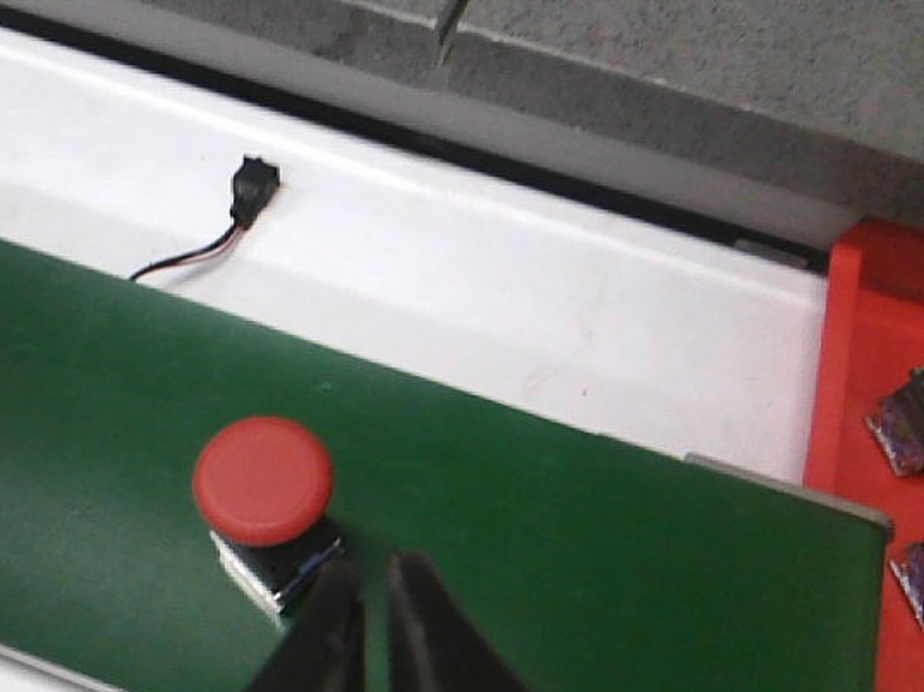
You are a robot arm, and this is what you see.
[request] Suppose the red tray at x=873, y=342 gets nudged to the left in the picture; would it end up more centred?
[reply] yes
[request] If both were the same real size, which would look bigger in the photo: the red button at x=261, y=485 or the black connector at x=258, y=179?
[reply] the red button
[request] If the image were mistakenly rotated a full 360 degrees, which side of centre would the black connector at x=258, y=179 land on, right or left?
[reply] left
